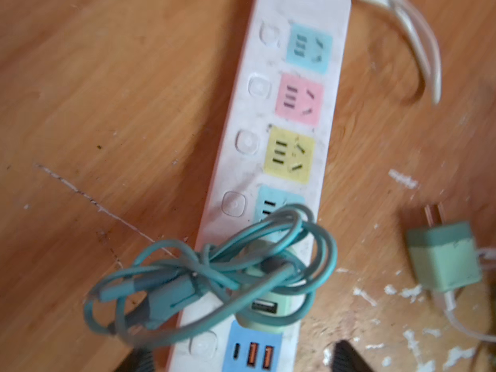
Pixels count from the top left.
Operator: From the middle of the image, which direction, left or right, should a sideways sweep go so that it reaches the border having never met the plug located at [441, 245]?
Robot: left
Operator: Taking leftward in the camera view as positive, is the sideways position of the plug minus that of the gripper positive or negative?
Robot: negative
